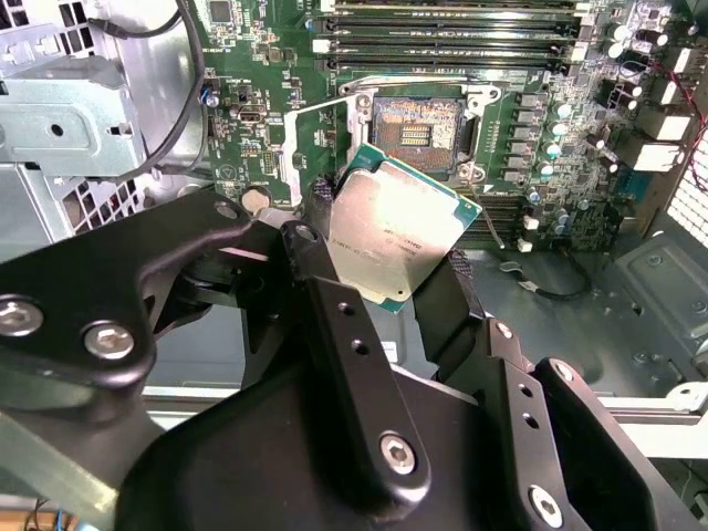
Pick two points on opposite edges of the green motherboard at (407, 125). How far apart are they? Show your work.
True size ≈ 29.9 cm
Edges: (209, 125), (689, 125)
Size in the image = 689 - 209 = 480 px
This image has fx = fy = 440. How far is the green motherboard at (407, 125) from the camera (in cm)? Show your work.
Distance = focal length * true size / size in the image = 440 * 29.9 / 480 = 27.4 cm
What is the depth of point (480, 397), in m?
0.10
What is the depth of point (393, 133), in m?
0.29
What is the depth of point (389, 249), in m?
0.15
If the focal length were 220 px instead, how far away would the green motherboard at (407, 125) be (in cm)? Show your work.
Distance = focal length * true size / size in the image = 220 * 29.9 / 480 = 13.7 cm
